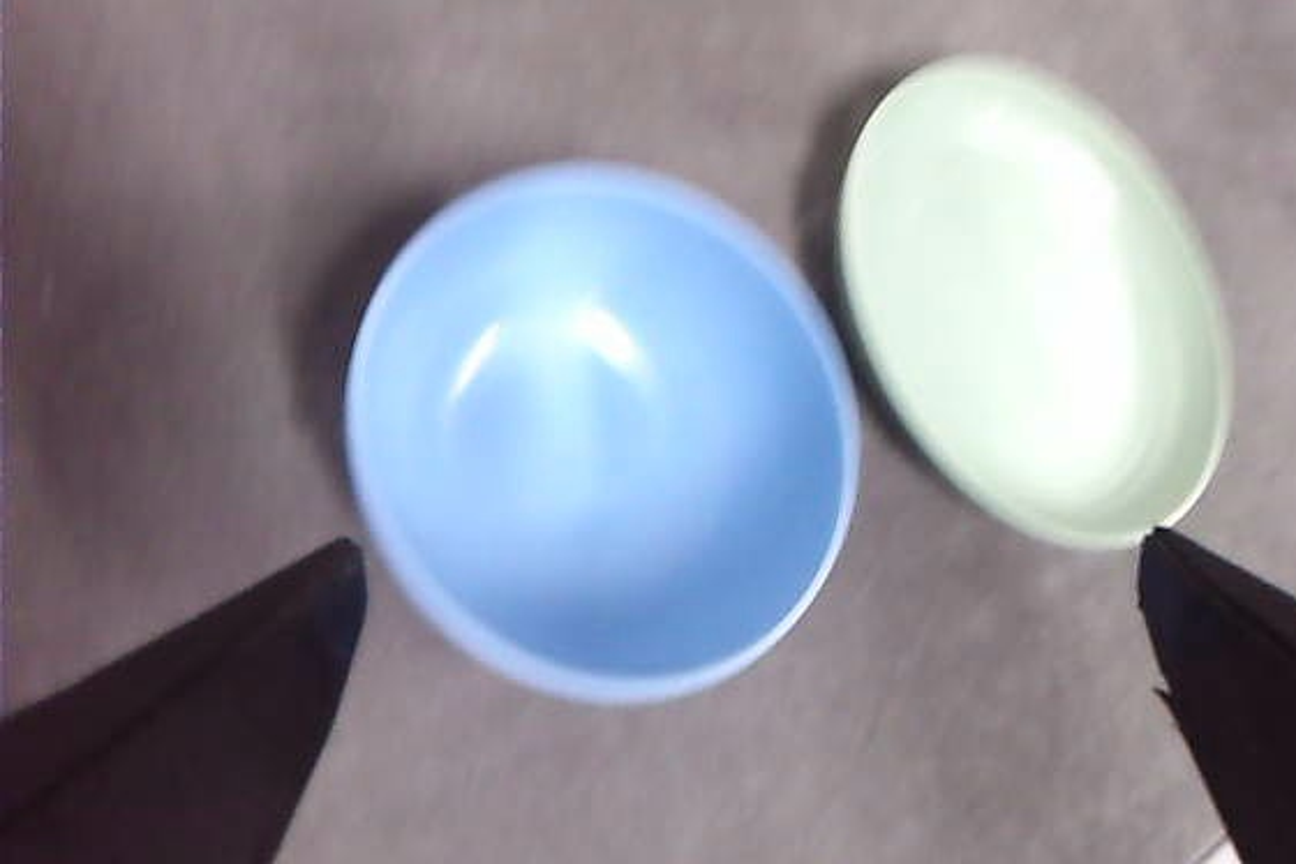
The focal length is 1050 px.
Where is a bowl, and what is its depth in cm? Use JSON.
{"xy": [599, 426], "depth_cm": 31.3}
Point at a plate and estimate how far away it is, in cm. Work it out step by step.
Pixel: (1036, 299)
Edges: (892, 91), (1177, 518)
Span in the image = √((1177 - 892)² + (518 - 91)²) = 513 px
True span ≈ 19.5 cm
Depth = focal length · true span / span in the image = 1050 · 19.5 / 513 = 39.9 cm
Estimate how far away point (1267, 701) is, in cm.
9.5
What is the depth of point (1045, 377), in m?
0.420
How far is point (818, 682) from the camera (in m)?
0.330
